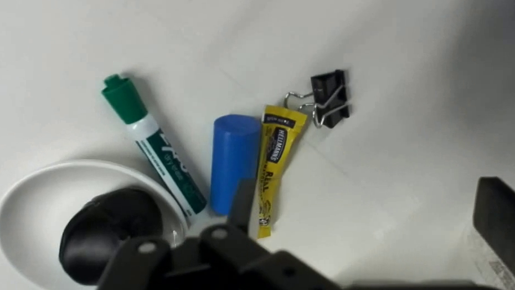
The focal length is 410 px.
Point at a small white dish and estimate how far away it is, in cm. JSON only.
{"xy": [32, 215], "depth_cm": 26.1}
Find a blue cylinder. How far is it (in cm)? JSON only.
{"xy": [235, 159], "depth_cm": 24.2}
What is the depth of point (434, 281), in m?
0.36
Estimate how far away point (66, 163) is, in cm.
24.1
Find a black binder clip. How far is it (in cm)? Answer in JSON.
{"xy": [329, 98], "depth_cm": 25.2}
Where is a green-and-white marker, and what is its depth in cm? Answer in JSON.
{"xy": [158, 151], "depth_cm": 24.8}
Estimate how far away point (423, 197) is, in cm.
31.7
